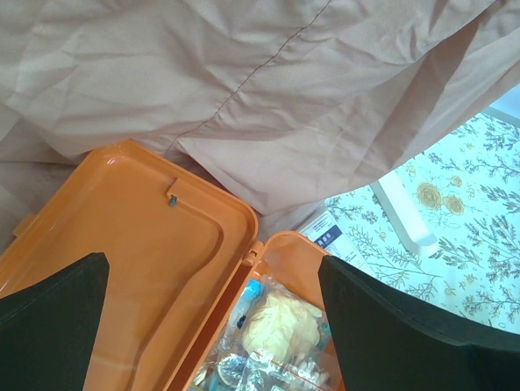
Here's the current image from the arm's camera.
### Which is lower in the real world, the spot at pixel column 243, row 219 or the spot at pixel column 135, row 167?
the spot at pixel column 135, row 167

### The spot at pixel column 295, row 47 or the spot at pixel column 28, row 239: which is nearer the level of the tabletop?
the spot at pixel column 28, row 239

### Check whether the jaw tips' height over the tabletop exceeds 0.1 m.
yes

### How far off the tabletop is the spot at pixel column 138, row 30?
0.230 m

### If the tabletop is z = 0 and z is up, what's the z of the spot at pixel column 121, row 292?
0.086 m

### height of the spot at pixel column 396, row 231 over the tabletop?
0.000 m

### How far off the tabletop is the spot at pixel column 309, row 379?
0.034 m

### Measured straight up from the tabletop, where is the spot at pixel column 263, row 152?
0.114 m

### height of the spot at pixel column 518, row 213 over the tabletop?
0.000 m

